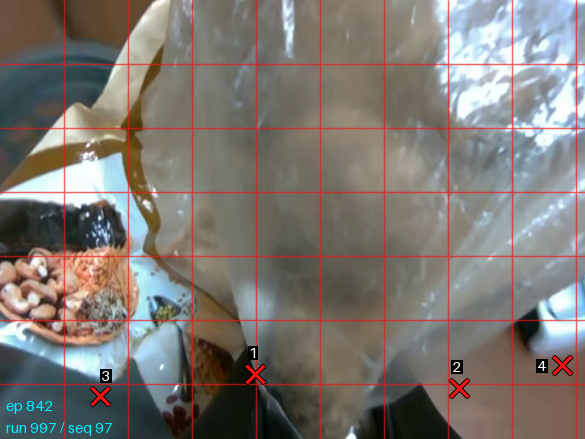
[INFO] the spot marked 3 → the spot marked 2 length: 424 mm
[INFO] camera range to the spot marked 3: 405 mm
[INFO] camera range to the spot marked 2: 504 mm
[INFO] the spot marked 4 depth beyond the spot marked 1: 462 mm
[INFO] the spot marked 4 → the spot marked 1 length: 627 mm
